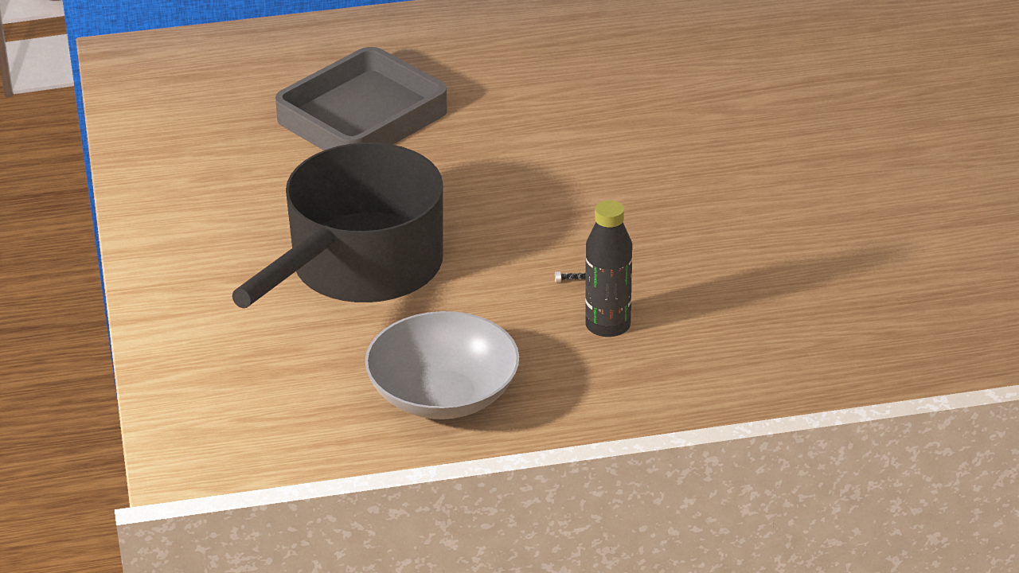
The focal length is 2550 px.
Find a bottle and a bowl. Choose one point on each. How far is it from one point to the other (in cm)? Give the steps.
Bottle: at (608, 272), depth ≈ 264.7 cm
Bowl: at (442, 364), depth ≈ 265.8 cm
Difference in the image plane ≈ 19.7 cm
Depth difference = 265.8 − 264.7 = 1.1 cm
Straight-line distance = √(difference in the image plane² + depth difference²) = √(19.7² + 1.1²) = 19.7 cm
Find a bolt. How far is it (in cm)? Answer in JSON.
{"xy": [568, 276], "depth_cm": 277.1}
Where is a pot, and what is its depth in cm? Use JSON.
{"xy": [359, 203], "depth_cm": 286.9}
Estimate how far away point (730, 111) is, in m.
3.04
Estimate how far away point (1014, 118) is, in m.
3.02
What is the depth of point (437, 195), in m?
2.79
